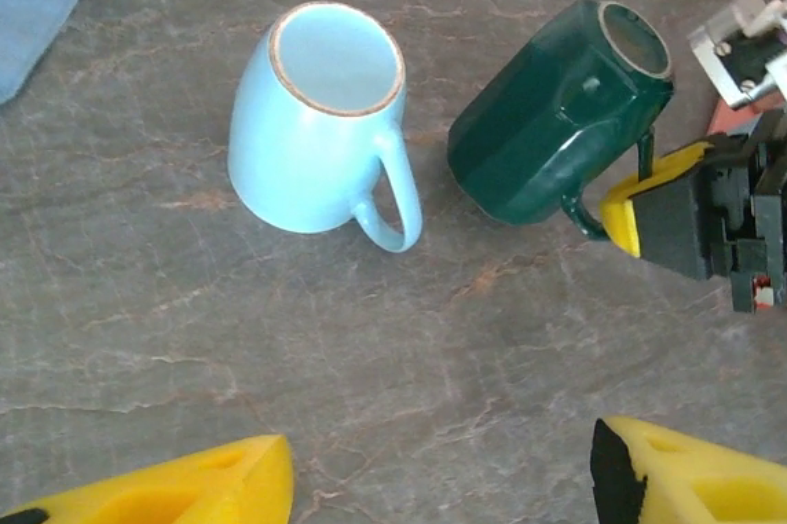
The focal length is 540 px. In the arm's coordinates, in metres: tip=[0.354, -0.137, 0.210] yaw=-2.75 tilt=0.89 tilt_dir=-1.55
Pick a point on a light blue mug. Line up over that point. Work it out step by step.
Light blue mug: at (317, 134)
Spot straight below the gripper: (282, 446)
Offset right in the picture: about -0.010 m, after correcting for the viewing angle (in raw pixels, the point is right of the landing spot)
Offset up in the picture: about 0.120 m
Picture right, in the arm's axes = (cos(yaw), sin(yaw)) = (cos(-2.75), sin(-2.75)) = (-0.924, -0.382)
Picture up, in the arm's axes = (-sin(yaw), cos(yaw)) = (0.382, -0.924)
Move = offset right * picture right + offset up * picture up = -0.010 * (-0.924, -0.382) + 0.120 * (0.382, -0.924) = (0.055, -0.107) m
New position = tip + move = (0.354, -0.137) + (0.055, -0.107) = (0.409, -0.244) m
Length of the move = sqrt(0.055^2 + (-0.107)^2) = 0.120 m
Lined up already (within 0.02 m)? 0.120 >= 0.02, so no
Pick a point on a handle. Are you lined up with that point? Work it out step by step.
Handle: at (390, 140)
Spot straight below the gripper: (282, 446)
Offset right in the picture: about 0.020 m
Offset up in the picture: about 0.123 m
Picture right, in the arm's axes = (cos(yaw), sin(yaw)) = (cos(-2.75), sin(-2.75)) = (-0.924, -0.382)
Picture up, in the arm's axes = (-sin(yaw), cos(yaw)) = (0.382, -0.924)
Move = offset right * picture right + offset up * picture up = 0.020 * (-0.924, -0.382) + 0.123 * (0.382, -0.924) = (0.029, -0.121) m
New position = tip + move = (0.354, -0.137) + (0.029, -0.121) = (0.383, -0.258) m
Length of the move = sqrt(0.029^2 + (-0.121)^2) = 0.124 m
Lined up (within 0.02 m)? 0.124 >= 0.02, so no
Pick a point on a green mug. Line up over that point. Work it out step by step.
Green mug: at (579, 96)
Spot straight below the gripper: (282, 446)
Offset right in the picture: about 0.103 m
Offset up in the picture: about 0.151 m
Picture right, in the arm's axes = (cos(yaw), sin(yaw)) = (cos(-2.75), sin(-2.75)) = (-0.924, -0.382)
Picture up, in the arm's axes = (-sin(yaw), cos(yaw)) = (0.382, -0.924)
Move = offset right * picture right + offset up * picture up = 0.103 * (-0.924, -0.382) + 0.151 * (0.382, -0.924) = (-0.037, -0.179) m
New position = tip + move = (0.354, -0.137) + (-0.037, -0.179) = (0.317, -0.316) m
Length of the move = sqrt((-0.037)^2 + (-0.179)^2) = 0.183 m
Lined up already (within 0.02 m)? 0.183 >= 0.02, so no
